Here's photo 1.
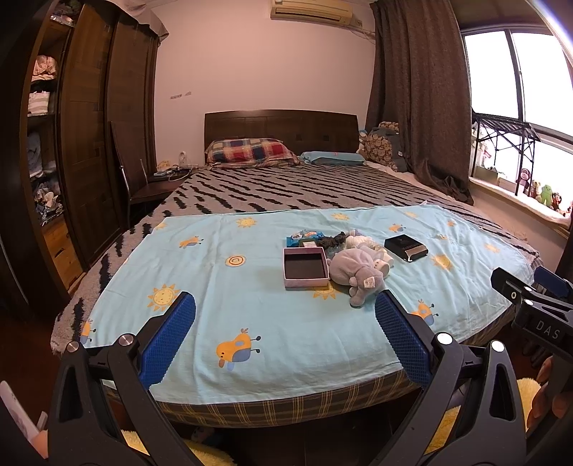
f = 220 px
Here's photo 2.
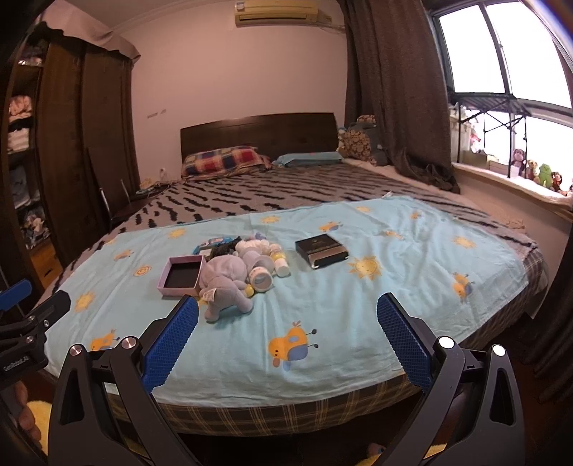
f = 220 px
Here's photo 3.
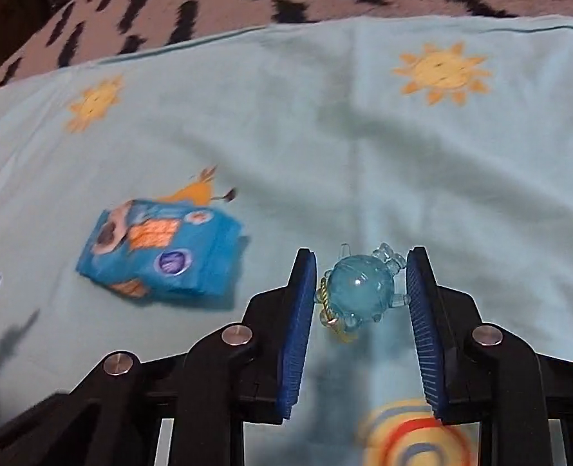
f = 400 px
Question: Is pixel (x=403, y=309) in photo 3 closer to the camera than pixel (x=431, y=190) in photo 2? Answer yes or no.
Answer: Yes

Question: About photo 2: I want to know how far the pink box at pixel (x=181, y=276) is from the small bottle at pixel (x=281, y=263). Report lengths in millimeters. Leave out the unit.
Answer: 180

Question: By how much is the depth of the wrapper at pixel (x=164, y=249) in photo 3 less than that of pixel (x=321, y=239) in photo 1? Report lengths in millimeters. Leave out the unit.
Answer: 323

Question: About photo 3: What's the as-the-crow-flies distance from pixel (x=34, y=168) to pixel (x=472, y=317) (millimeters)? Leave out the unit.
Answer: 330

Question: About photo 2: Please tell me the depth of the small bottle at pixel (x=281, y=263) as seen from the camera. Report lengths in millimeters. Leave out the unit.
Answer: 368

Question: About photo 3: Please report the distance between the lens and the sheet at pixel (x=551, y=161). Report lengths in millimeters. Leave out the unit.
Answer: 158

